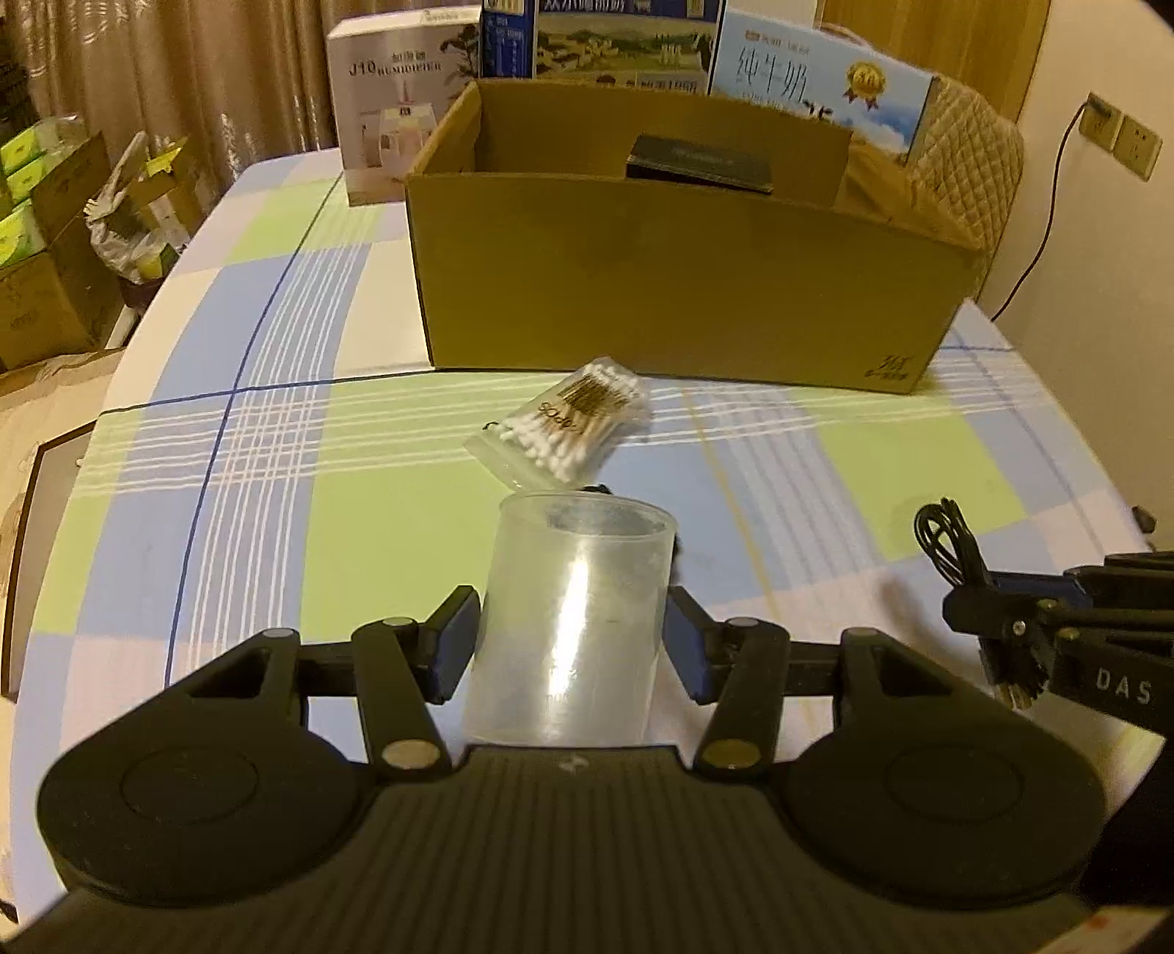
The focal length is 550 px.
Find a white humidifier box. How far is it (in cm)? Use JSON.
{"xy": [390, 118], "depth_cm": 39.9}
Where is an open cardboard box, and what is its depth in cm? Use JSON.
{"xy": [682, 294], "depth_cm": 28.2}
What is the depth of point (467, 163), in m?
0.350
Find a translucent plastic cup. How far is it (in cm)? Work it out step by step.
Pixel: (572, 617)
Edge pixels: (483, 609), (660, 639)
Apparent span = √((660 - 483)² + (639 - 609)²) = 180 px
Actual span ≈ 4.7 cm
Depth = focal length · actual span / apparent span = 550 · 4.7 / 180 = 14.4 cm
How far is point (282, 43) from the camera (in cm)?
94.8
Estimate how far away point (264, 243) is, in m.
0.421
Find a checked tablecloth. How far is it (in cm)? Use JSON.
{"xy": [293, 514], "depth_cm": 25.6}
